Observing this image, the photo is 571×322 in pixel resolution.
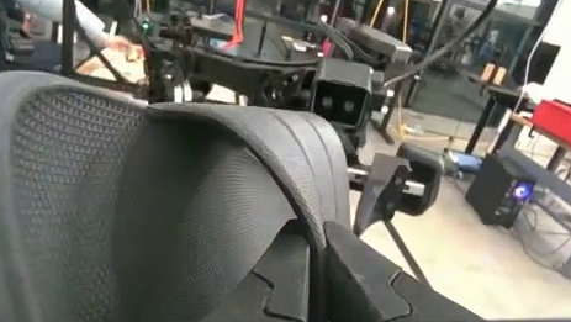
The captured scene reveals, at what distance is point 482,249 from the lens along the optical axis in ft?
9.99

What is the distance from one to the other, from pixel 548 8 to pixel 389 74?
5.42m

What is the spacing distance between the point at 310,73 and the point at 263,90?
2.87 inches

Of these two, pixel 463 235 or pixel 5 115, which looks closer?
pixel 5 115

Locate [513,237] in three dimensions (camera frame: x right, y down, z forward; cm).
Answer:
(192.3, 64.5, 336.5)

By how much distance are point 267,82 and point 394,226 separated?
9.280 ft

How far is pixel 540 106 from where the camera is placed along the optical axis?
3666mm

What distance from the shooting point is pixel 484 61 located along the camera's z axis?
16.312ft

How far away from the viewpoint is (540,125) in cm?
363.1

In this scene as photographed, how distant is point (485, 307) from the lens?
2416mm

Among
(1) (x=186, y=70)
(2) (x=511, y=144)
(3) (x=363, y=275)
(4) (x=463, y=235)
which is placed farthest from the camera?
(2) (x=511, y=144)

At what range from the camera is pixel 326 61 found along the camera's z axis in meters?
0.34

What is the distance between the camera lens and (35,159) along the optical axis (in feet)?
0.29

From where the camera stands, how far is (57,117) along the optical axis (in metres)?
0.09

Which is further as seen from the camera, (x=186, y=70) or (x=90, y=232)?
(x=186, y=70)

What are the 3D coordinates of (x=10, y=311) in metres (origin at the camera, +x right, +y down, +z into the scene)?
(-0.051, 0.028, 0.074)

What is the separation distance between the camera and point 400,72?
0.38m

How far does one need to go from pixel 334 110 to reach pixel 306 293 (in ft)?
0.90

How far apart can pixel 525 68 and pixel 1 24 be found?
4812 mm

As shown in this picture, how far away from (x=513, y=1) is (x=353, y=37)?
535.9 cm

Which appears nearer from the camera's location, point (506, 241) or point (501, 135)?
point (506, 241)

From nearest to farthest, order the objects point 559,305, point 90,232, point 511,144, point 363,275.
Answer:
point 363,275 < point 90,232 < point 559,305 < point 511,144

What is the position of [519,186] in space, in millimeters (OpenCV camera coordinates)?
(1965, 217, 3358)
